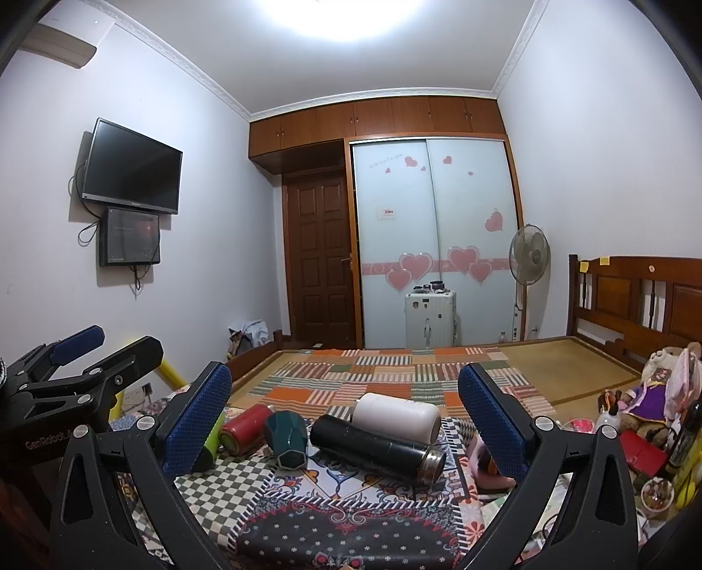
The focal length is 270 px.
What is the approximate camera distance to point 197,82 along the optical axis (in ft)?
4.803

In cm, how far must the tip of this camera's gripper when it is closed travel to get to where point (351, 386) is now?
101.4

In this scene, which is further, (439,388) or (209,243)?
(209,243)

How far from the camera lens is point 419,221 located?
2214mm

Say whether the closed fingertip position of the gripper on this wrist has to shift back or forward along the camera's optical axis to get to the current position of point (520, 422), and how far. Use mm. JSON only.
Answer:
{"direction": "back", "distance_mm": 62}

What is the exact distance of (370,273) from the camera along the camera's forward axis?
234.7 centimetres

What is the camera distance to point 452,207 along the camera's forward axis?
2.131m

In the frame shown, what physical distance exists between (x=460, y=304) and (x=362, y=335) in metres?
0.909

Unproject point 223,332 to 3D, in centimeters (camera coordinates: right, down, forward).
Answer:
(-96.2, 33.5, 202.4)

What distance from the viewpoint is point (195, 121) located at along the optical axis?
1.559 meters

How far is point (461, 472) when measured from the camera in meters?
0.301

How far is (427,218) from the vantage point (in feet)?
7.200

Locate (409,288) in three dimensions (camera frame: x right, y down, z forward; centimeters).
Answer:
(56.8, -2.2, 228.0)

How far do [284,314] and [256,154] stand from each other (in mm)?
1836

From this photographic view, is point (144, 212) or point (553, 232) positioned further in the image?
point (553, 232)

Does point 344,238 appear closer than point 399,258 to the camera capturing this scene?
No

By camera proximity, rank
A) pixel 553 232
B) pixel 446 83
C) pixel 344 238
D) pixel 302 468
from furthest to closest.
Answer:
pixel 344 238
pixel 446 83
pixel 553 232
pixel 302 468

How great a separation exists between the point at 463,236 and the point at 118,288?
2495 mm

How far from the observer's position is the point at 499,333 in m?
2.108

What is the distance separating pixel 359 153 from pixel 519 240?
1566 mm

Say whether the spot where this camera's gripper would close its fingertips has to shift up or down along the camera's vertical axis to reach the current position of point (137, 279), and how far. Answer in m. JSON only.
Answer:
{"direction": "up", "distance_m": 0.102}

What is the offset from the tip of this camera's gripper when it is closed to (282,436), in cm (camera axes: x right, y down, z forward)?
(-9.2, 18.2, 23.0)

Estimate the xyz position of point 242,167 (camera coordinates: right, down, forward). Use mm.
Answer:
(-987, -1209, 2342)

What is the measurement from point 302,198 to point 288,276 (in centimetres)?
92.1

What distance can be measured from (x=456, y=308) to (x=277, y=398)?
1.743 metres

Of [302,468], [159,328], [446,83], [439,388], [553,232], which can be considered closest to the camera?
[302,468]

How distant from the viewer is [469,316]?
216.9cm
